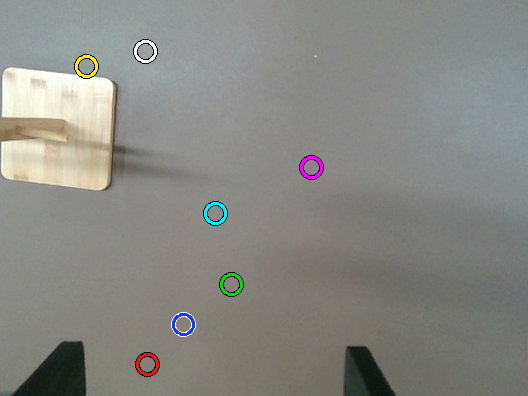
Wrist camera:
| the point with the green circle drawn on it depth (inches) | 26.5 |
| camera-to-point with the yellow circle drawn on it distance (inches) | 24.2 |
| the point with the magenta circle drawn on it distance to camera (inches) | 25.3 |
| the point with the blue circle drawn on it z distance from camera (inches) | 26.9 |
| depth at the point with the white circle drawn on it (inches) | 24.1 |
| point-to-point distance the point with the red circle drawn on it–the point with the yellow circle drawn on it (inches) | 18.3 |
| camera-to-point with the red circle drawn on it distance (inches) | 27.3 |
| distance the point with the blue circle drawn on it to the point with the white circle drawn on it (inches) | 16.1 |
